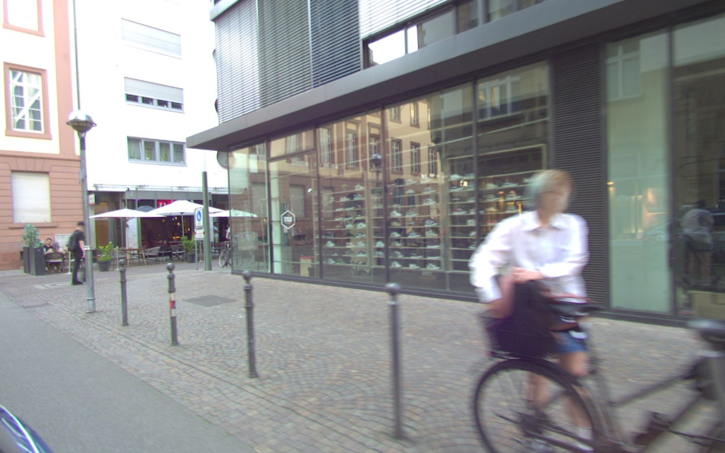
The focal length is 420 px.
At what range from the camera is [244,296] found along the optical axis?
348 inches

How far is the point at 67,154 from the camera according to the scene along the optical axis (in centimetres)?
1922

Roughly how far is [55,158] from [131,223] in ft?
13.8

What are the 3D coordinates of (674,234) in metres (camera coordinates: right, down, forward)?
(4.11, 0.10, 5.56)

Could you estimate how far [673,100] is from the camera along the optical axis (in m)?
5.23

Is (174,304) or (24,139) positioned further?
(24,139)

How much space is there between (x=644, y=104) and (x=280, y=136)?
8.24 meters

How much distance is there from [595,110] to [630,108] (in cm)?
48

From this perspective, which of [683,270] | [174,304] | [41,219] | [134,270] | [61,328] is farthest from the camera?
[41,219]

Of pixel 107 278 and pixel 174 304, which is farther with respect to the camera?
pixel 107 278

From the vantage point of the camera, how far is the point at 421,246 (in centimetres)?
814

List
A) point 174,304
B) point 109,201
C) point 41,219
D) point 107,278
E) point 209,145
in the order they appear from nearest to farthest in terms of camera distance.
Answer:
1. point 174,304
2. point 209,145
3. point 107,278
4. point 41,219
5. point 109,201

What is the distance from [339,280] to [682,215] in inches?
256

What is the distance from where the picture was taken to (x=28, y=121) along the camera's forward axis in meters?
18.4

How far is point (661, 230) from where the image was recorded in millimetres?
5531

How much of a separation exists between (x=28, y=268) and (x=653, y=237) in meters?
19.7

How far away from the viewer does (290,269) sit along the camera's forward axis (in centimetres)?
1194

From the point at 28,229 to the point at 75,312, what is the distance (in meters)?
9.81

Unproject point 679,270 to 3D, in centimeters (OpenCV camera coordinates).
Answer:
(390, 53, 519)

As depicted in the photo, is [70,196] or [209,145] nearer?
[209,145]

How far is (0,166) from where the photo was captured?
17.5m

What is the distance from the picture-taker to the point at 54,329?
7052mm

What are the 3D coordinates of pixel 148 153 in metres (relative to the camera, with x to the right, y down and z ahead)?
(-11.13, -3.70, 22.04)
